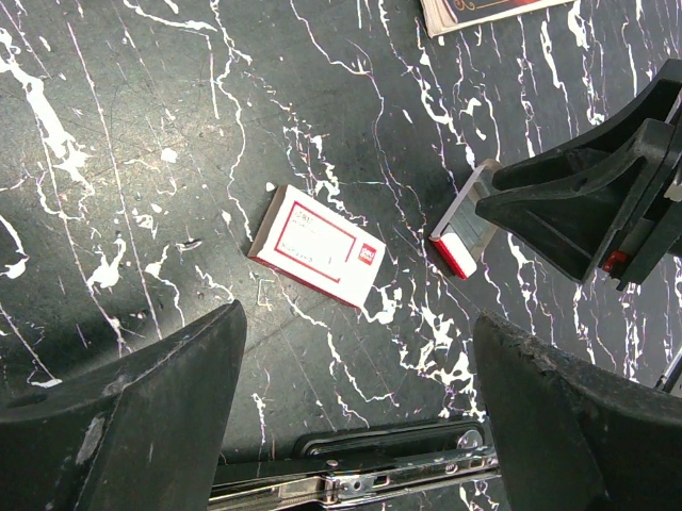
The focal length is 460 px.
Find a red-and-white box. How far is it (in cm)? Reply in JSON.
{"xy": [309, 244], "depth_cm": 23.0}
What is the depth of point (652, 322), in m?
0.523
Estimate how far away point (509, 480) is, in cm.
11.0
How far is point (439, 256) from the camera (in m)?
0.302
